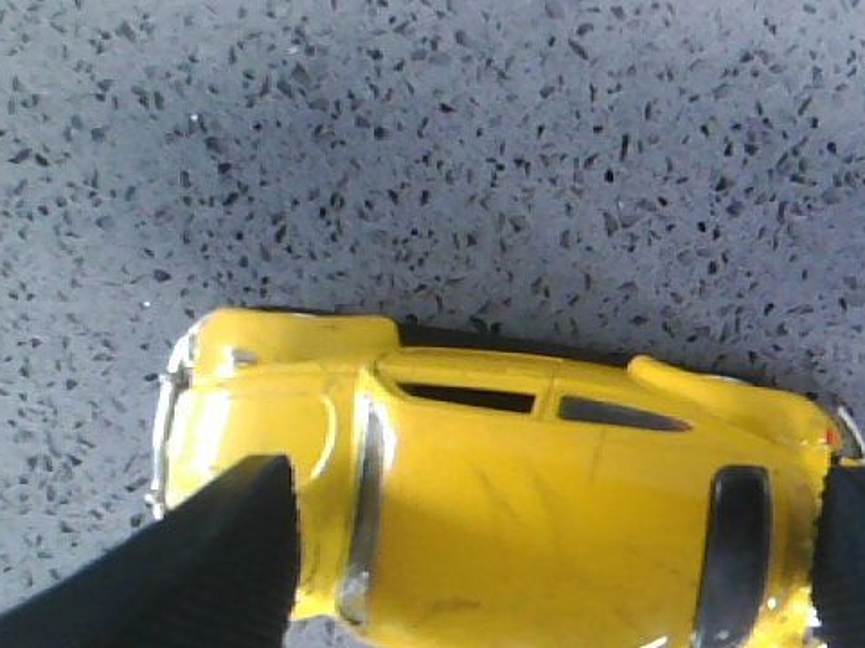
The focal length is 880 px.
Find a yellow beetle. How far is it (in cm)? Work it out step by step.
Pixel: (518, 515)
Opposite edges: (156, 452), (810, 550)
Size in pixels = sqrt((810 - 156)^2 + (550 - 452)^2) = 661 px
True size ≈ 9.0 cm
Distance = focal length * true size / size in pixels = 880 * 9.0 / 661 = 12.0 cm
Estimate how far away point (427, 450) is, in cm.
11.4
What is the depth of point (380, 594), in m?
0.11
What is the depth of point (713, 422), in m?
0.12
